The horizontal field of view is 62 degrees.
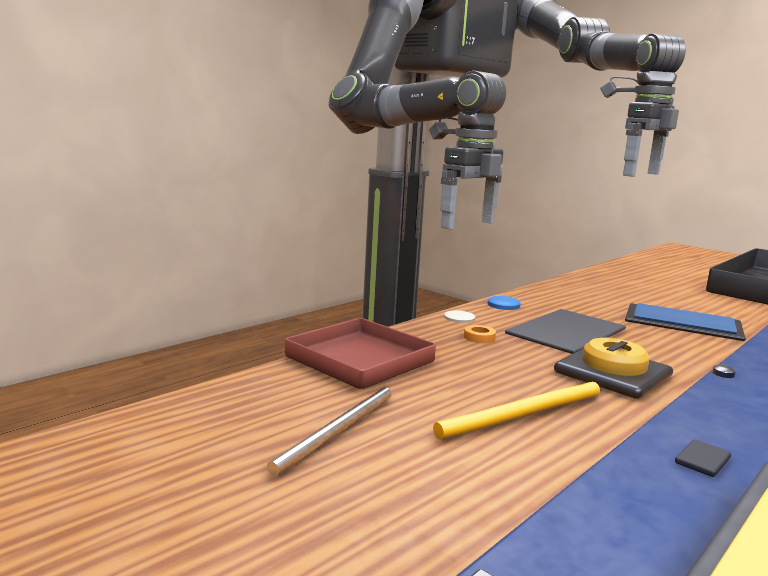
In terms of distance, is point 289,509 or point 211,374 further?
point 211,374

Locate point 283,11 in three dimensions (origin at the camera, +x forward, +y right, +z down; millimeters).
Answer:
(2979, -464, -1277)

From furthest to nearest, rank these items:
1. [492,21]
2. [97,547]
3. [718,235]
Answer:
[718,235] > [492,21] > [97,547]

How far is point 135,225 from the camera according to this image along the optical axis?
2673 millimetres

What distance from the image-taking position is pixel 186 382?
255.0 cm

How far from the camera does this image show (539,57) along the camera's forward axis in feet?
10.936

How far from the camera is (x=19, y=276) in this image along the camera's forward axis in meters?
2.383

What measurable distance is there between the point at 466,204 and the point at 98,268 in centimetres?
206.3

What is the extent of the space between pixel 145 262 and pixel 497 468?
2379 millimetres

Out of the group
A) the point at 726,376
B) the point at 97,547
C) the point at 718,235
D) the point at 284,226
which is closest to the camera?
the point at 97,547

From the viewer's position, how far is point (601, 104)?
315.4 centimetres

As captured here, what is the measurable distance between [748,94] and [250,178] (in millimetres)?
2214

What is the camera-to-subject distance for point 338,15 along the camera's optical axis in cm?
322.2

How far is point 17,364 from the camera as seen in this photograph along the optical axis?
2446 millimetres

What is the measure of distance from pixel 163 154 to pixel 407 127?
1397 mm

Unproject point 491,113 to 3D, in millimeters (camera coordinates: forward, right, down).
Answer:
(1072, 179, -290)

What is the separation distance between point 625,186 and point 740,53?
0.727 meters

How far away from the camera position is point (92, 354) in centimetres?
265.7

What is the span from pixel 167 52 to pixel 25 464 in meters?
2.342

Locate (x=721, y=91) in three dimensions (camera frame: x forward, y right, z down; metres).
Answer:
(2.791, 1.461, -0.851)

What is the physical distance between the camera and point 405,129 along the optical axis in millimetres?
1716

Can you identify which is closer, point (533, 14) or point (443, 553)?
point (443, 553)

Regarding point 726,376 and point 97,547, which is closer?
point 97,547
